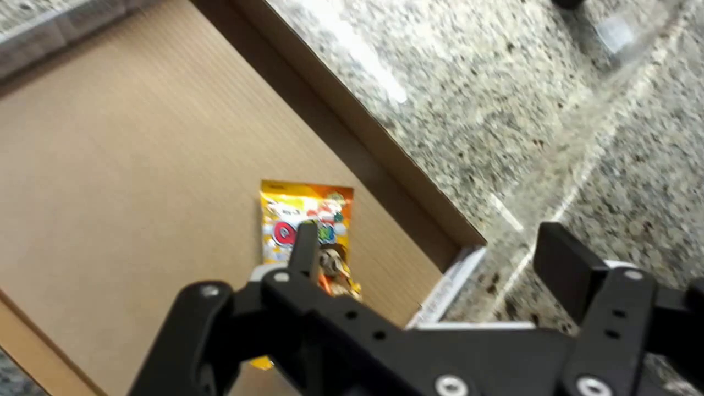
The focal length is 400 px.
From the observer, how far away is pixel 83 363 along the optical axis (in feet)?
0.990

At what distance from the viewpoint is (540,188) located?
16.81 inches

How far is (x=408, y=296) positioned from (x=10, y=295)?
328mm

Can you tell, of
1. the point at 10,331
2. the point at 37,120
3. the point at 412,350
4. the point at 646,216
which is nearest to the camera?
the point at 412,350

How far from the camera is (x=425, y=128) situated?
0.458 m

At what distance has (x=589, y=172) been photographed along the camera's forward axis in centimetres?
38.2

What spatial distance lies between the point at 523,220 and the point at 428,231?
0.094 metres

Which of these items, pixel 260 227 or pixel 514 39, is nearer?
pixel 260 227

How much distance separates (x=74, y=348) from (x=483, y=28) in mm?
549

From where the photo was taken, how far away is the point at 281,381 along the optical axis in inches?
13.48

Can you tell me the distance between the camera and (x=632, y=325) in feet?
0.290

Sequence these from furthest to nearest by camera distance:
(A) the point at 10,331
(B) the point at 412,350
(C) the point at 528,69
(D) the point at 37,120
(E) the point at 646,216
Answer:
(C) the point at 528,69 > (E) the point at 646,216 > (D) the point at 37,120 > (A) the point at 10,331 > (B) the point at 412,350

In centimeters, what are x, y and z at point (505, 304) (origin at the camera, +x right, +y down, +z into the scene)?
(11.9, 8.4, 31.8)

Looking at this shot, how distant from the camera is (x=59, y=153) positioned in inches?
13.18

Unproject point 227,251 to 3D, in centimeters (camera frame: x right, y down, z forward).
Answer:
(-11.2, 4.7, 35.7)

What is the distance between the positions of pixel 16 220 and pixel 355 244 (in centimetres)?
27.8

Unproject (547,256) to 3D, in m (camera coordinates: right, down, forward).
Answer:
(0.073, 0.022, 0.153)

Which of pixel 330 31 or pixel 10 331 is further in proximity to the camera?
pixel 330 31

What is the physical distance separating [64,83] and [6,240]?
138 millimetres

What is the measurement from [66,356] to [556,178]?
1.508ft

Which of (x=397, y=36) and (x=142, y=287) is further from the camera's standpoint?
(x=397, y=36)

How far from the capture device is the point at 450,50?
49.7 centimetres

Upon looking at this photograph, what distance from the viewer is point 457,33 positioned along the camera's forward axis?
50.5cm
